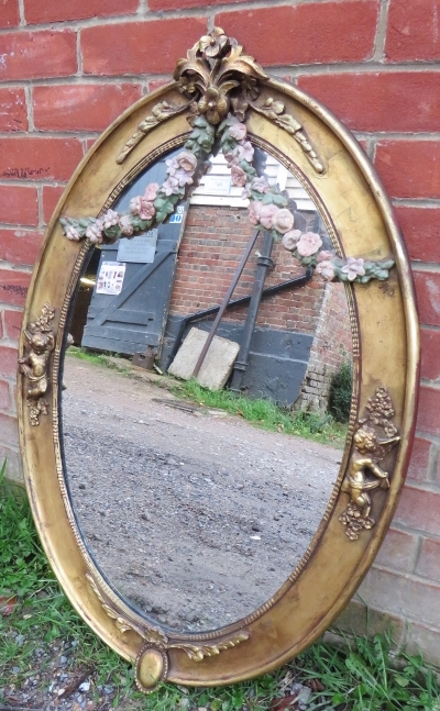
d(the gilt gesso frame at x=370, y=399, the floral garland decoration at x=242, y=177): 0.335 m
the floral garland decoration at x=242, y=177 distance to camera: 1.079 m
distance between the spot at pixel x=216, y=362 and the carved cherub figure at x=363, y=464: 0.238 m
est. distance the spot at pixel x=246, y=424 to the spot at pixel x=216, y=571: 0.233 m
the carved cherub figure at x=363, y=464 z-depth: 1.046 m
more distant: the spot at pixel x=94, y=356 or the gilt gesso frame at x=370, y=399: the spot at pixel x=94, y=356
